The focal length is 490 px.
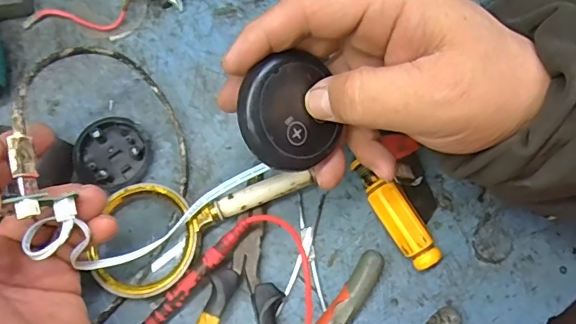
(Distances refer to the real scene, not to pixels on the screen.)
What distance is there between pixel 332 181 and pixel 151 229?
0.422ft

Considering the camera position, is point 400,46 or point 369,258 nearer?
point 400,46

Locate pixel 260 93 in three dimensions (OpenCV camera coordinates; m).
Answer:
(-0.013, -0.031, 0.226)

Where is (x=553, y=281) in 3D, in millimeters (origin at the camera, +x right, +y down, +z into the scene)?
(168, 76, 313)

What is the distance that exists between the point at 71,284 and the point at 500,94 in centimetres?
22.6

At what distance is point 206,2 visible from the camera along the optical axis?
0.36 meters

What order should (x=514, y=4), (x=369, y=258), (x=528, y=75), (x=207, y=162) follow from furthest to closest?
(x=207, y=162)
(x=369, y=258)
(x=514, y=4)
(x=528, y=75)

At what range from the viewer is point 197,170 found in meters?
0.33

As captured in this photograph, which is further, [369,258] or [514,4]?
[369,258]

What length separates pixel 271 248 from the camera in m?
0.32

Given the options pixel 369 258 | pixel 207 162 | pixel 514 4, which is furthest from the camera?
pixel 207 162

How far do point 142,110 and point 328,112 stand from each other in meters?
0.16

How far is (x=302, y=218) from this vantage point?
12.56 inches

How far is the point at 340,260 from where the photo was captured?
31.4 cm

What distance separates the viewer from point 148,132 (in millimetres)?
334

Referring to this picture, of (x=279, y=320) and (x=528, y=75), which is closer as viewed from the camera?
(x=528, y=75)

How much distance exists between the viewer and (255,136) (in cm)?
22.7

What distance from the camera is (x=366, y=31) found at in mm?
219

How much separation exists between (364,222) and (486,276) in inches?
3.27

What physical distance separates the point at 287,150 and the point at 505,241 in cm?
17.5

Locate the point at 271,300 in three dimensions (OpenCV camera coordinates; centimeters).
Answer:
(-1.0, 8.0, 28.8)

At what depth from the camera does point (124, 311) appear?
30.3 cm
